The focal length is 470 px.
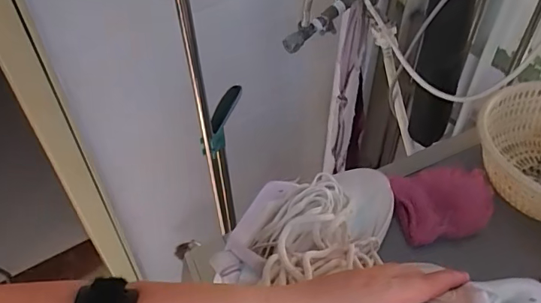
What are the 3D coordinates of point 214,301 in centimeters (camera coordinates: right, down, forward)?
(-3.6, 9.6, 29.8)

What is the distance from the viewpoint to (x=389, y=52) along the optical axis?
83.8 centimetres

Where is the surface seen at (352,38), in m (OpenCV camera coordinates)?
(0.156, -0.215, 0.885)

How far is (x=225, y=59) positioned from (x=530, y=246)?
70.6 cm

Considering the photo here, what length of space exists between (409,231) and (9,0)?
60.4 centimetres

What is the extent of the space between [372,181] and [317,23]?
375 millimetres

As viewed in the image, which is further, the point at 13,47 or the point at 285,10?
the point at 285,10

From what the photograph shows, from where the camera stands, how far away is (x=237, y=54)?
105.4cm

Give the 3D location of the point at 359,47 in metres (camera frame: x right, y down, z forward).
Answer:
(0.169, -0.198, 0.884)

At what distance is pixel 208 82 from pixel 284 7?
0.274m

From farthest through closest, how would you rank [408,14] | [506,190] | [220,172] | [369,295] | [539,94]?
1. [408,14]
2. [220,172]
3. [539,94]
4. [506,190]
5. [369,295]

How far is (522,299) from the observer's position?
36.6 centimetres

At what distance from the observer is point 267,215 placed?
502 mm

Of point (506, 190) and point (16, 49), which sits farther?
point (16, 49)

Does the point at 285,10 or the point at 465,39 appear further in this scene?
the point at 285,10

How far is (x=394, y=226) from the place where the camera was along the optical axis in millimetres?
588

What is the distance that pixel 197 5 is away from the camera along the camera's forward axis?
0.941 m

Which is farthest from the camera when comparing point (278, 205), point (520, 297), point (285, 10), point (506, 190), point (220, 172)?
point (285, 10)

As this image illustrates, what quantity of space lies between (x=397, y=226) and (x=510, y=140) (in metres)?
0.221

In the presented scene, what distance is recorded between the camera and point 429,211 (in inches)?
22.40

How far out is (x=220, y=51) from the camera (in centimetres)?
104.2

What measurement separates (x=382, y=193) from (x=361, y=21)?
409 mm

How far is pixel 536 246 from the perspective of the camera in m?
0.694
